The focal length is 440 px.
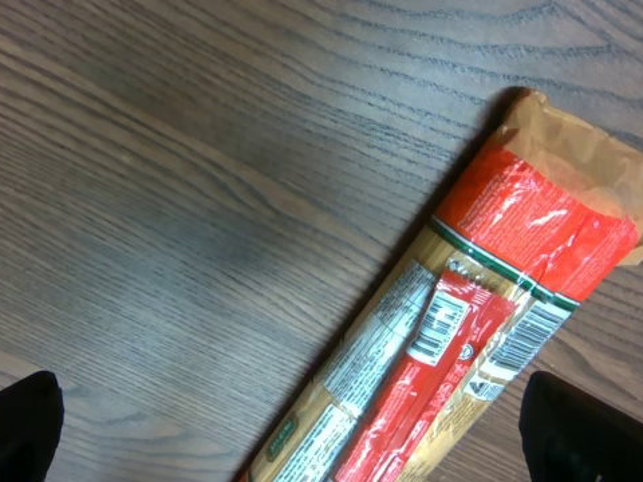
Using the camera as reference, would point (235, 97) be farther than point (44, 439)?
Yes

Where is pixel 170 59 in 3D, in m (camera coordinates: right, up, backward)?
(-0.067, 0.081, -0.188)

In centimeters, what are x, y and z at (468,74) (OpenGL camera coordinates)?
(6.5, 7.5, -20.1)

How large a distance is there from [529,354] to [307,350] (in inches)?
4.41

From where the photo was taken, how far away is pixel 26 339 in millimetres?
230

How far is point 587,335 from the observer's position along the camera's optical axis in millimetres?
253

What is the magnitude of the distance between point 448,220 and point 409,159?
3.5 centimetres

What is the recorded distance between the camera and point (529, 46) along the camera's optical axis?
0.199 meters

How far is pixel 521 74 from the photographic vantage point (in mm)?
203

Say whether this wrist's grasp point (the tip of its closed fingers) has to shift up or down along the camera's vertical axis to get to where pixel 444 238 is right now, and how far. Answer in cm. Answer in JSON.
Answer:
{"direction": "up", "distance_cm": 3.5}

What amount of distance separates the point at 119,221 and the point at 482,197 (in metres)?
0.170

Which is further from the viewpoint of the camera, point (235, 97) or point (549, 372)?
point (549, 372)

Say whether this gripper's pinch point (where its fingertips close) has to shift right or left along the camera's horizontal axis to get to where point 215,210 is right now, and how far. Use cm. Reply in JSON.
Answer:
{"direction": "left", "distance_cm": 4.4}

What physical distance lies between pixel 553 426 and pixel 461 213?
12.4 centimetres

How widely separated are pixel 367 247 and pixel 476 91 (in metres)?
0.088

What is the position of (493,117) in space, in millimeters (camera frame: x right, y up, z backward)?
(79, 57, -208)

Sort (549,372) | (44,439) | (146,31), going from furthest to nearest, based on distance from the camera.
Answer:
(549,372)
(146,31)
(44,439)

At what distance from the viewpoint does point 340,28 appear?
0.624ft

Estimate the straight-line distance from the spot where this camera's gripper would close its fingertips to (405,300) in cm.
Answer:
12.0

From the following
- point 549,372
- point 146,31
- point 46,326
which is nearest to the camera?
point 146,31

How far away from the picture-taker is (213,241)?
0.218 metres

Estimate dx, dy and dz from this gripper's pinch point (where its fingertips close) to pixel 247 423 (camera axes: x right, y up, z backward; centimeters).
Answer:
(-3.6, -7.6, -16.4)

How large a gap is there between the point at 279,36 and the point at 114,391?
0.213m

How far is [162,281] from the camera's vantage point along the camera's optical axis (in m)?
0.224

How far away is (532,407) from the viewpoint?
87 mm

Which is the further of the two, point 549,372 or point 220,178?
point 549,372

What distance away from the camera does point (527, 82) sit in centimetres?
20.4
